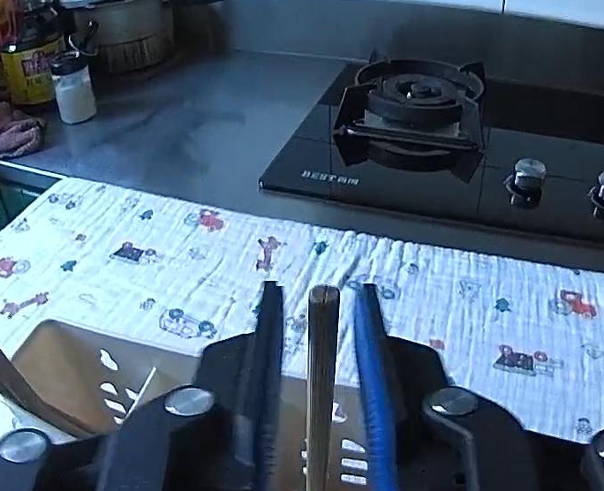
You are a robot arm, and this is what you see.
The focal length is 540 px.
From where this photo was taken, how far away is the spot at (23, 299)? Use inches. ~19.1 in
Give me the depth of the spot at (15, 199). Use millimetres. ~766 mm
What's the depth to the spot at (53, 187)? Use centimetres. ~64.5 cm
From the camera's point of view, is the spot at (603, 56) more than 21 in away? Yes
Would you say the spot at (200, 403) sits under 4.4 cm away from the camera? No
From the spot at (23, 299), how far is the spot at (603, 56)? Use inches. ~37.3 in
